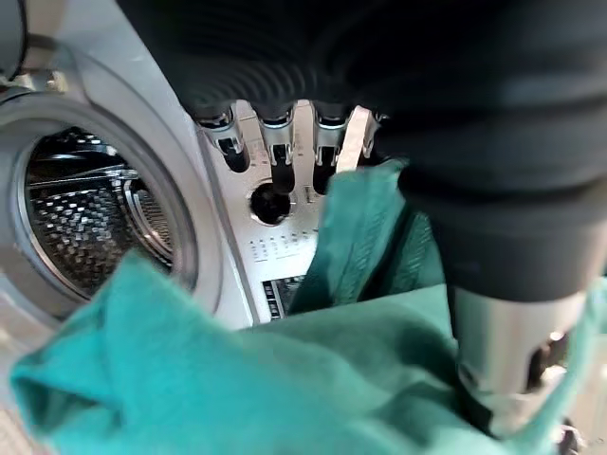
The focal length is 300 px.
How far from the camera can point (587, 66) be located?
0.044 m

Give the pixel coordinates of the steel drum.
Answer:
(90, 223)

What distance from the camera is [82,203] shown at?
0.531m

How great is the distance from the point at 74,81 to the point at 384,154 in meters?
0.390

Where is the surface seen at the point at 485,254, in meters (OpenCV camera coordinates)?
(0.038, 0.002, 0.064)

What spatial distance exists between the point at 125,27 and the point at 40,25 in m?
0.092

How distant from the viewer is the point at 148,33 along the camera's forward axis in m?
0.068

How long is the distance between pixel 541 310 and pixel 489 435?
0.150 ft

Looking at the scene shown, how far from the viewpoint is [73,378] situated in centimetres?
8.5

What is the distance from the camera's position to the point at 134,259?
0.336 ft

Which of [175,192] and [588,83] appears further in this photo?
[175,192]

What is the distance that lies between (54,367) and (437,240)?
0.372 feet

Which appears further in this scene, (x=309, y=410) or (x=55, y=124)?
(x=55, y=124)

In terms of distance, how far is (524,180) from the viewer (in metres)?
0.055

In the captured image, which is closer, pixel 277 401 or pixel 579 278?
pixel 579 278

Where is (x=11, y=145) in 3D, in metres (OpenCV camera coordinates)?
(-0.377, -0.126, 0.370)

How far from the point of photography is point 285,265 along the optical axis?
1.204ft

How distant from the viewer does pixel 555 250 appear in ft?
0.193
